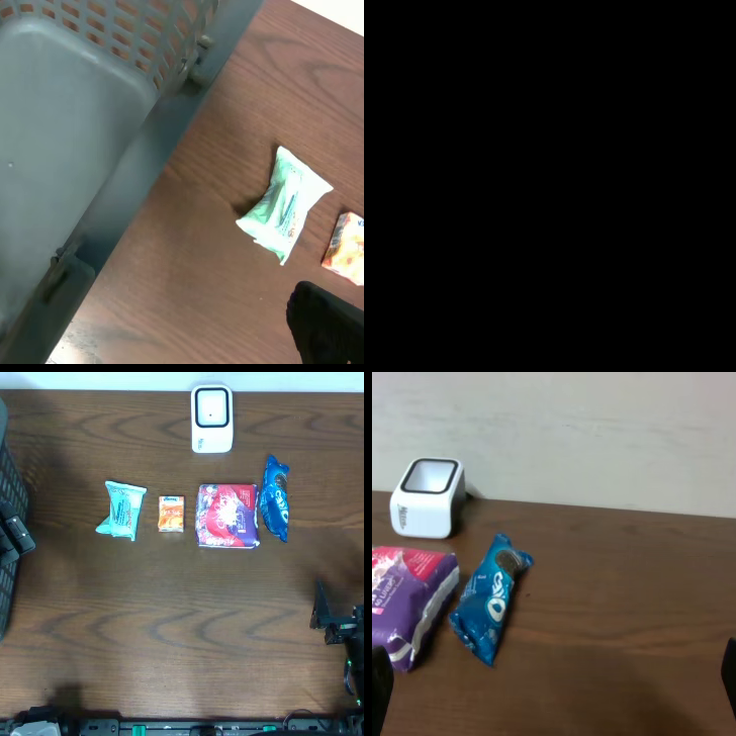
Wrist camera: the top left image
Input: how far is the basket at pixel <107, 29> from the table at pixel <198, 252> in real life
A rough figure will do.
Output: 0.29 m
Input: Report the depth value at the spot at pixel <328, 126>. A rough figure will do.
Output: 0.50 m
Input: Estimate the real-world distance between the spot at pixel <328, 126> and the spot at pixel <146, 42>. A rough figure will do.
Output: 0.29 m
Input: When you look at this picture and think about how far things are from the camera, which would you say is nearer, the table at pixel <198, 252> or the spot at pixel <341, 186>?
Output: the table at pixel <198, 252>
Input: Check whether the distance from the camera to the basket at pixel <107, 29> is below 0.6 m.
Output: yes
